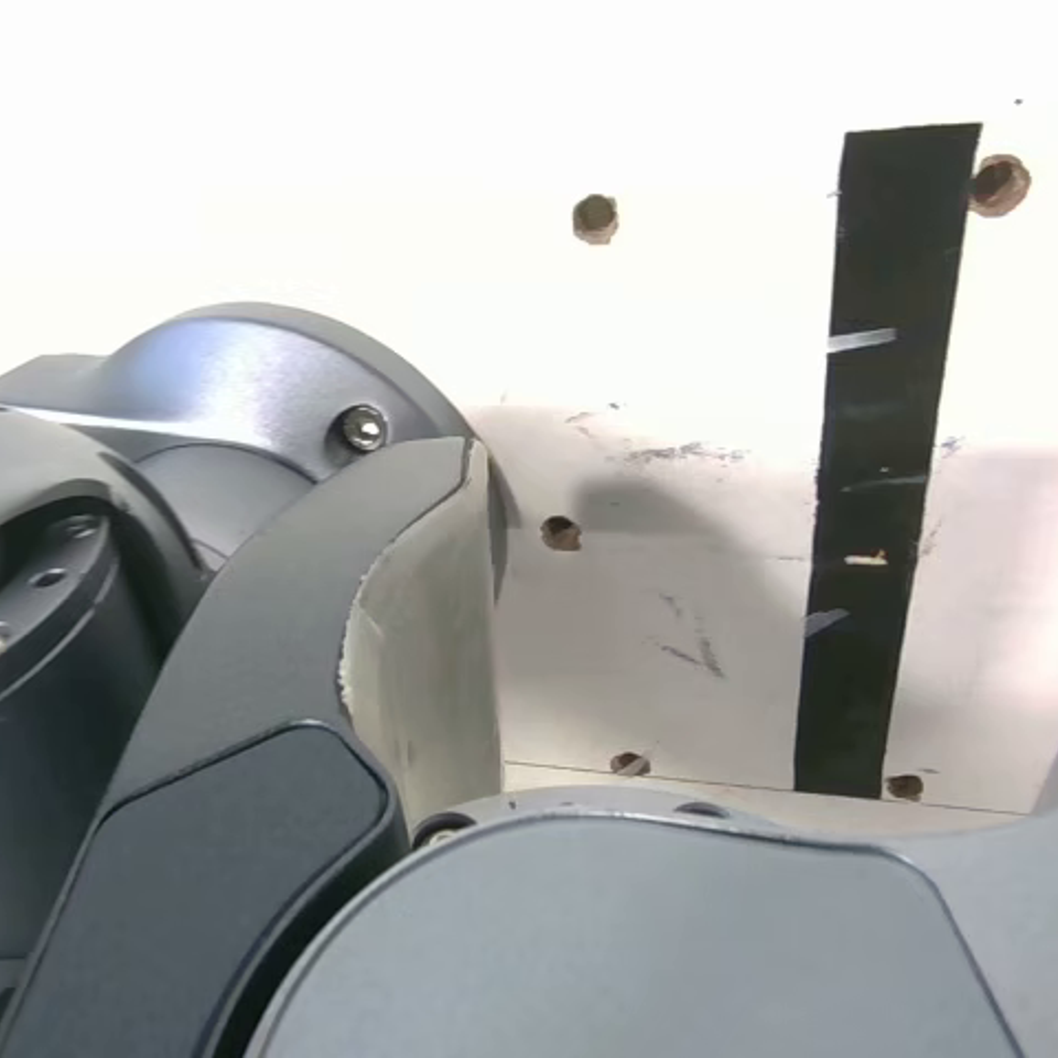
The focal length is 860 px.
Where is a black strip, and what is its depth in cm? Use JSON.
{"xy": [887, 450], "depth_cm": 16.4}
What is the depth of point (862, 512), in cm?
17.2
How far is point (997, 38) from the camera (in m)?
0.13
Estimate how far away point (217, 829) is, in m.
0.07
